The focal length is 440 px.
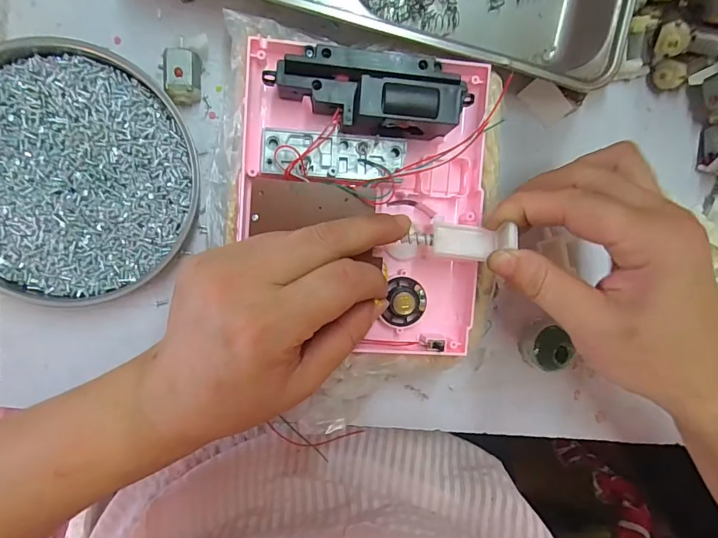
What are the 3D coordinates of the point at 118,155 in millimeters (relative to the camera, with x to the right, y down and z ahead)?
(-136, -64, 249)

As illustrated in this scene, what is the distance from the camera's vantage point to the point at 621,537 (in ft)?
1.713

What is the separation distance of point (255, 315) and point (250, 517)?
0.602 ft

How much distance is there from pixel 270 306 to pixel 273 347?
17mm

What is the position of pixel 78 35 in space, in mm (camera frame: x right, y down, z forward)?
(-157, -130, 246)

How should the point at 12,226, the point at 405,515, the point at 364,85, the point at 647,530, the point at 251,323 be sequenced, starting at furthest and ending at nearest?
the point at 647,530 > the point at 405,515 > the point at 12,226 > the point at 364,85 > the point at 251,323

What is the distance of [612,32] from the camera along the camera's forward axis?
0.841 feet

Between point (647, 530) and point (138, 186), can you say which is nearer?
point (138, 186)

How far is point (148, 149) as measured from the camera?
9.73 inches

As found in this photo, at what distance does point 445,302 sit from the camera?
0.856 ft

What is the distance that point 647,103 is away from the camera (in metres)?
0.300

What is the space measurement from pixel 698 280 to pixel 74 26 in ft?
1.106

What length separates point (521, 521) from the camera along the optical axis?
303 millimetres

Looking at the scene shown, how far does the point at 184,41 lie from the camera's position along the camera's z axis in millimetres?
247

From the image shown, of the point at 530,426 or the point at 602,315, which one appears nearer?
the point at 602,315

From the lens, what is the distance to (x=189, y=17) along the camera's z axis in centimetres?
25.6

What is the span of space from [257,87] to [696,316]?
0.233m

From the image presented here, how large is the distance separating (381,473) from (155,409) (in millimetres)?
184

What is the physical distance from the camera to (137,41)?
0.254m

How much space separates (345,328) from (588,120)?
22.1 cm

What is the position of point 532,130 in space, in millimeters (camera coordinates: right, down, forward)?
(114, -91, 288)

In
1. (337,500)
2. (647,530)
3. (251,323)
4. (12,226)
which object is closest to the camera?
(251,323)

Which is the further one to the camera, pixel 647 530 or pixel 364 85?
pixel 647 530
